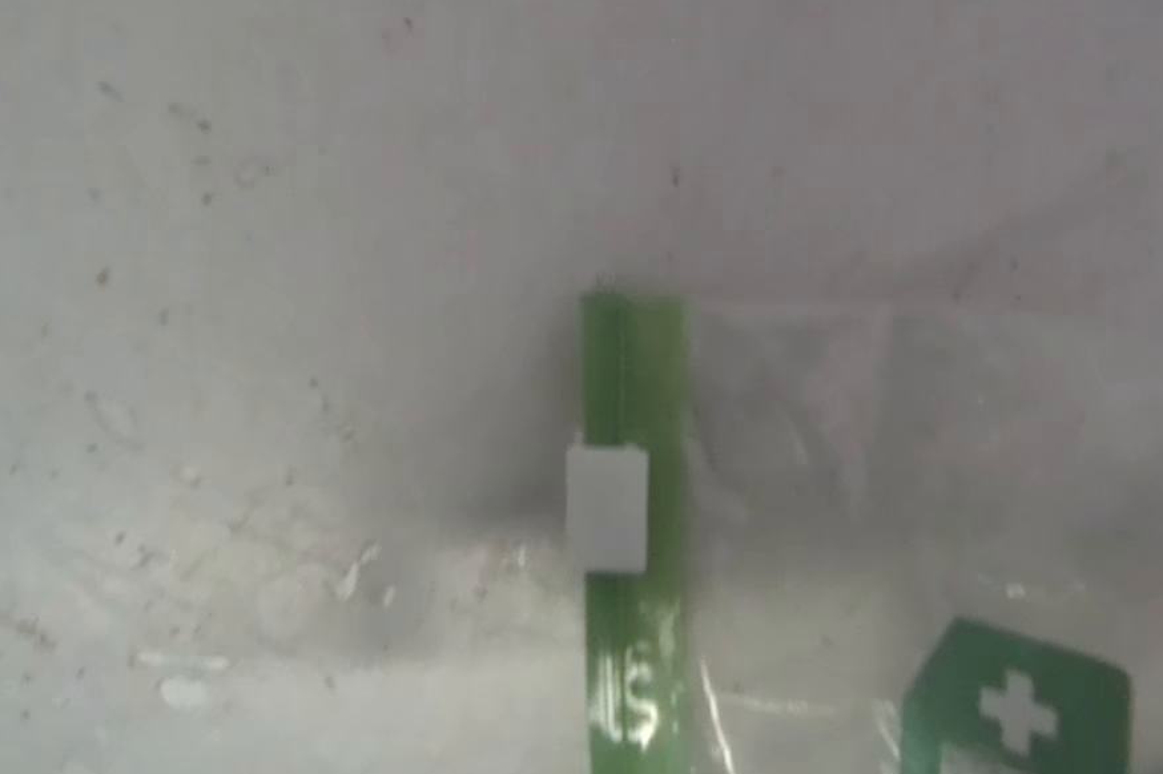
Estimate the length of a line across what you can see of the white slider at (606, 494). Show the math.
Physical size ~ 1.7 cm
Opposite edges: (605, 575), (607, 446)
Size in pixels = sqrt((607 - 605)**2 + (575 - 446)**2) = 129 px
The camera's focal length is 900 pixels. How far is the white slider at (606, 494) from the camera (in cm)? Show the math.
Distance = focal length * physical size / size in pixels = 900 * 1.7 / 129 = 11.9 cm
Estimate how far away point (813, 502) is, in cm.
11.8
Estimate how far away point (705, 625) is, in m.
0.12
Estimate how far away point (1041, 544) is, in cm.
12.3
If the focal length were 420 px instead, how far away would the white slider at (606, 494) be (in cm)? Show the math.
Distance = focal length * physical size / size in pixels = 420 * 1.7 / 129 = 5.5 cm
